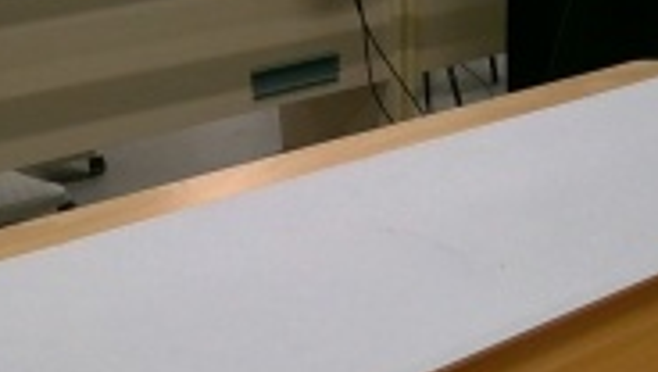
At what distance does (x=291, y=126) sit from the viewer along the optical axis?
2150 mm

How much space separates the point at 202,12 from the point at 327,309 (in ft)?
3.98

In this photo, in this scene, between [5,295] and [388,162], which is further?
[388,162]

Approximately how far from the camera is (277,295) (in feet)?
1.15

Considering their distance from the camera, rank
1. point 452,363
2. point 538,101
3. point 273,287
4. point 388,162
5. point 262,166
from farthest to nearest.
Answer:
point 538,101 → point 262,166 → point 388,162 → point 273,287 → point 452,363

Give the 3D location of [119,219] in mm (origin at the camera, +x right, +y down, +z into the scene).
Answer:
(-133, 21, 482)

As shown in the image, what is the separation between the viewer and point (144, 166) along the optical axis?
220.2 cm

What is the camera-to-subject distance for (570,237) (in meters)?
0.39

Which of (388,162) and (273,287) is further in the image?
(388,162)

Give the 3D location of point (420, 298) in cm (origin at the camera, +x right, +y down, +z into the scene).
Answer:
(3.9, 5.0, 34.1)

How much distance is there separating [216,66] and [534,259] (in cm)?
122.4

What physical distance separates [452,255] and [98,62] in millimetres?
1149

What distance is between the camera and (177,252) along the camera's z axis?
1.296 ft

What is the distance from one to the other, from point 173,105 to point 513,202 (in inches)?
45.54

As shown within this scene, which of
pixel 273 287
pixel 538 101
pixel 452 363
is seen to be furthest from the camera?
pixel 538 101

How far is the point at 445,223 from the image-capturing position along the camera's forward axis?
413 millimetres

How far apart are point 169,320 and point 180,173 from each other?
183.6 centimetres

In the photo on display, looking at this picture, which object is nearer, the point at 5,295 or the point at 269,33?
the point at 5,295

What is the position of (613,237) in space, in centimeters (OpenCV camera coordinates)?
(13.5, 2.6, 38.6)

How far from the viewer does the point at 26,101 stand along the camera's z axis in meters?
1.35

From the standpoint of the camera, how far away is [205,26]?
147.7cm

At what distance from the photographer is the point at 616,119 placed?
1.807 ft

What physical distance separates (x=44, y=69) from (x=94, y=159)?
3.018ft
